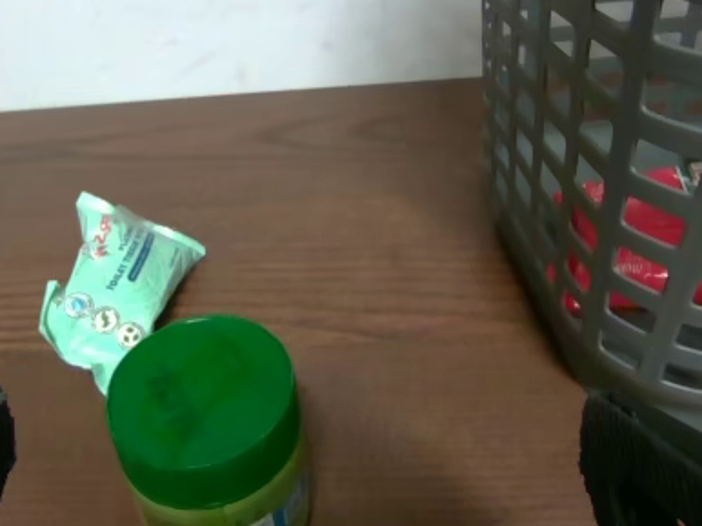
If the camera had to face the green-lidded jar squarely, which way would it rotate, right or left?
Left
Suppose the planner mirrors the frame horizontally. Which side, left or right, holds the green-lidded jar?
Right
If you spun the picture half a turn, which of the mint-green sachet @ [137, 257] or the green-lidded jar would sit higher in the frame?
The green-lidded jar
